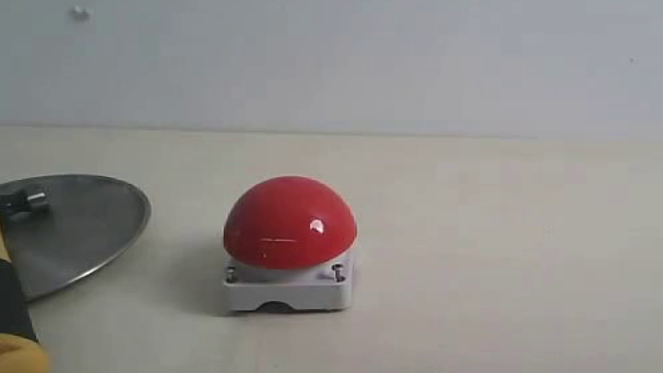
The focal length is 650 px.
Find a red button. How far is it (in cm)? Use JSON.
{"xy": [289, 223], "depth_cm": 40.6}
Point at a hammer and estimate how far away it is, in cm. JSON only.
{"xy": [20, 365], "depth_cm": 33.7}
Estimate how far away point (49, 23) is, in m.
0.668
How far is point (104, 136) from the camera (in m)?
0.704
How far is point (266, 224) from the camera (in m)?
0.407
